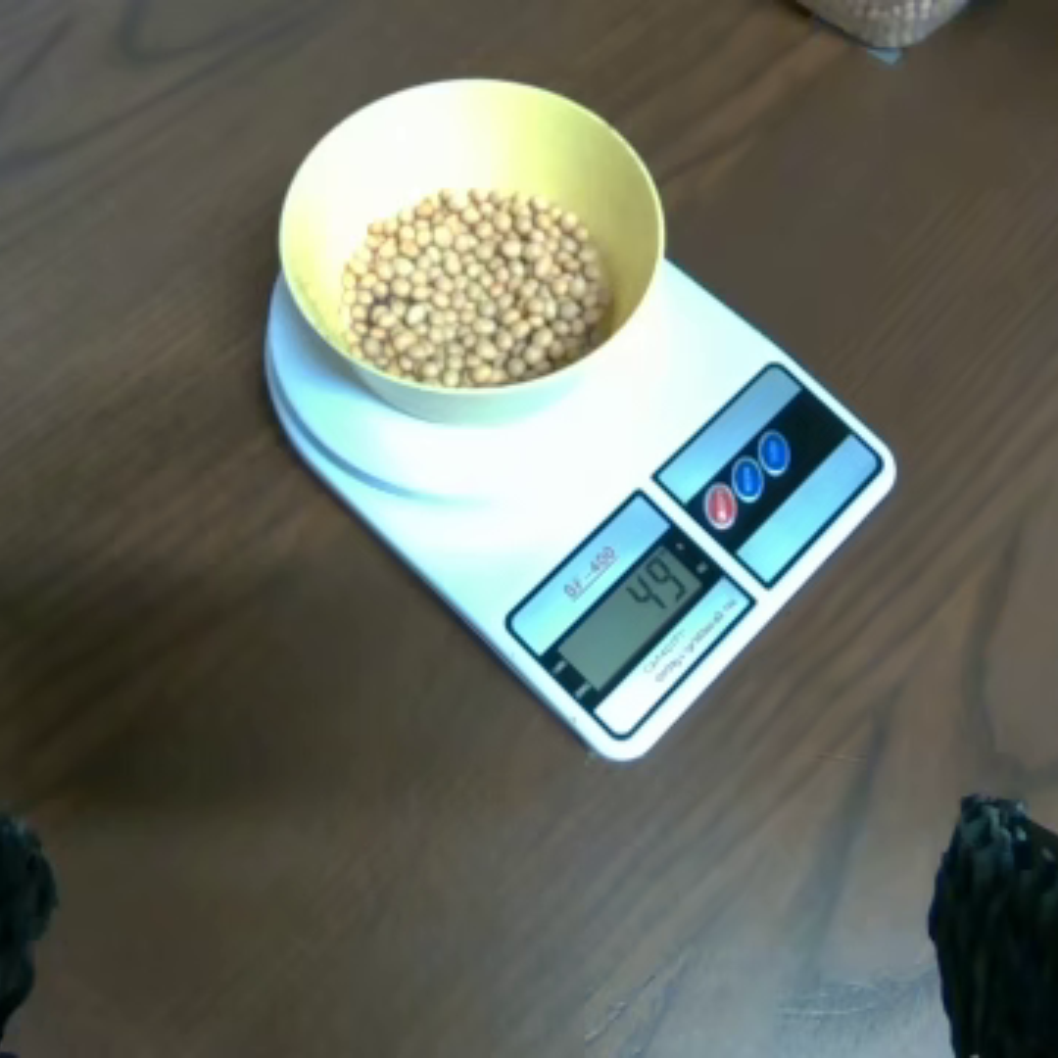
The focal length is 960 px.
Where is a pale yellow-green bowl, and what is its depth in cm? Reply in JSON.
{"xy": [454, 133], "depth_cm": 32.6}
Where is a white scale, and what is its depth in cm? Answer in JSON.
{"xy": [618, 527], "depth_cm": 32.3}
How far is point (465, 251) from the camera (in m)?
0.329
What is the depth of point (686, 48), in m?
0.435
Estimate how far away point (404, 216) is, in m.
0.336
